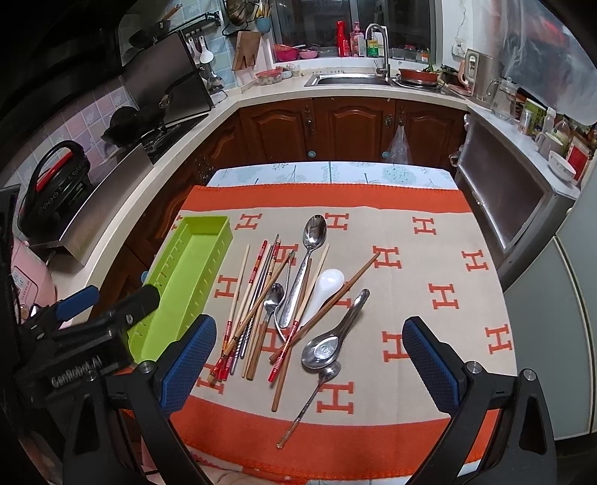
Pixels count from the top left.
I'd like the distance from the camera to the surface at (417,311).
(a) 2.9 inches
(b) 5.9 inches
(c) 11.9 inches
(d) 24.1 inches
c

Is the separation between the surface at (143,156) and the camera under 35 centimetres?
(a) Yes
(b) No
b

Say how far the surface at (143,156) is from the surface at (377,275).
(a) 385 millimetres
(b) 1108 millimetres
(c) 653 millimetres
c

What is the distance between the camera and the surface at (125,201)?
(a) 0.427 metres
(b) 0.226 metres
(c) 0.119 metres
a

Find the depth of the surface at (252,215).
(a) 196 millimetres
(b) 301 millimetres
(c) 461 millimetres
c

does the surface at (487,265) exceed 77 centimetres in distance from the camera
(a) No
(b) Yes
a

